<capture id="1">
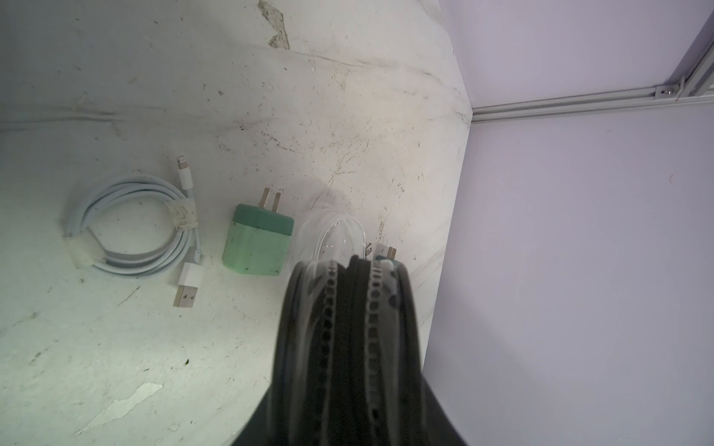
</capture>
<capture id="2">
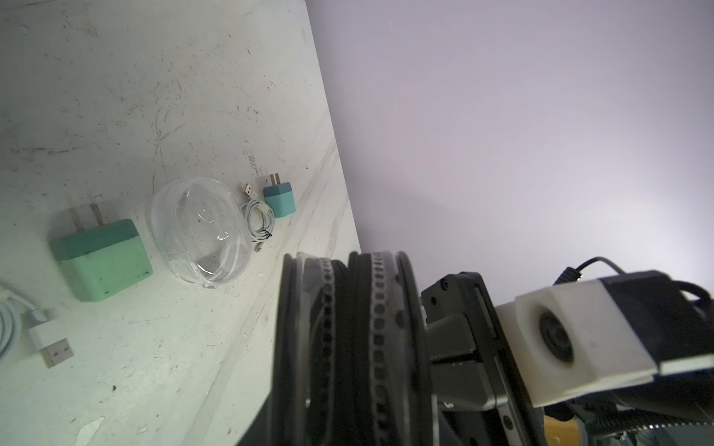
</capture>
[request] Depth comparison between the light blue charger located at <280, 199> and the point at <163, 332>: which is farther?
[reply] the light blue charger located at <280, 199>
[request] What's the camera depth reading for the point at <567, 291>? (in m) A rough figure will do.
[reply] 0.10 m
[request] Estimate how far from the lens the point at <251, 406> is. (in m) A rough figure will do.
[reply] 0.31 m
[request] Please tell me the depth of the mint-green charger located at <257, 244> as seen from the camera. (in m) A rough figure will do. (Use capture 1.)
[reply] 0.18 m
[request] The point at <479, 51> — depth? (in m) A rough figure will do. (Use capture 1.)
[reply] 0.54 m
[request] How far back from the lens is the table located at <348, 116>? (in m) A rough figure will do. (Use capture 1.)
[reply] 0.28 m
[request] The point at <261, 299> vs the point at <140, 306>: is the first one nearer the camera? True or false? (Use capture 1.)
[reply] false
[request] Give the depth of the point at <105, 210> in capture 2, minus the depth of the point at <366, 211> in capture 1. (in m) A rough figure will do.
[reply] -0.14 m
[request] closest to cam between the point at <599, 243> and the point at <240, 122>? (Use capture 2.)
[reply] the point at <240, 122>
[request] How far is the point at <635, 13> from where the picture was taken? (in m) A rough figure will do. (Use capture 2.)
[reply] 0.48 m
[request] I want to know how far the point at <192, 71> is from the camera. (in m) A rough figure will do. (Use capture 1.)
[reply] 0.16 m
